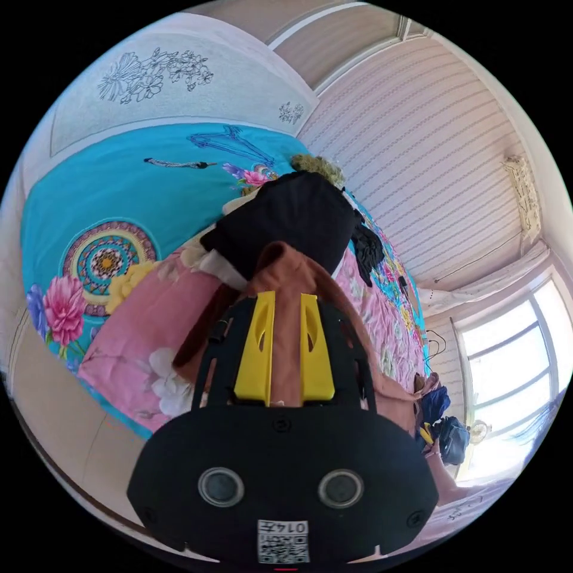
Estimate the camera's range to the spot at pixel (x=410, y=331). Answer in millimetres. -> 1099 mm
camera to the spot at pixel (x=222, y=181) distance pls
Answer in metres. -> 0.450 m
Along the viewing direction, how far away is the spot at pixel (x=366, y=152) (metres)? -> 1.244 m
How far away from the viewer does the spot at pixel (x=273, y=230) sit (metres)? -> 0.279 m
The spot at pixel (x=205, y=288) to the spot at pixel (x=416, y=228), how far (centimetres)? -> 222.7 cm
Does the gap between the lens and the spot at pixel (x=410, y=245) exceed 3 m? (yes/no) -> no
